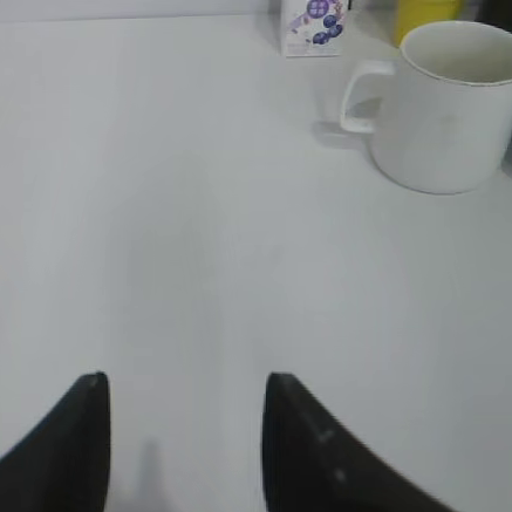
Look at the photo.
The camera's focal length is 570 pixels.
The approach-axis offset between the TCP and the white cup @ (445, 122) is 27.9cm.
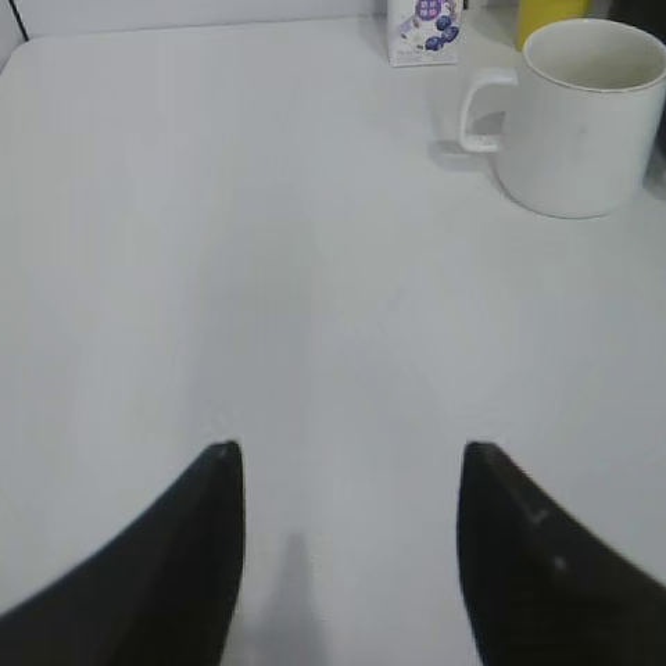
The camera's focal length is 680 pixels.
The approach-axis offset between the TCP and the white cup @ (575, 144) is 29.4cm.
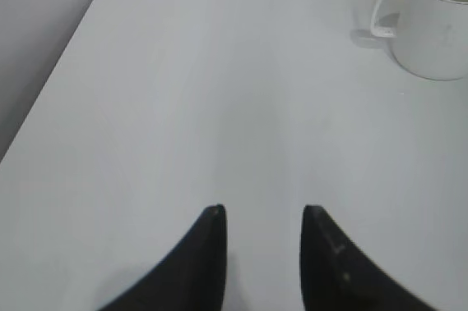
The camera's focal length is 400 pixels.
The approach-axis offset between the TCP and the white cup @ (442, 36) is 28.2cm.
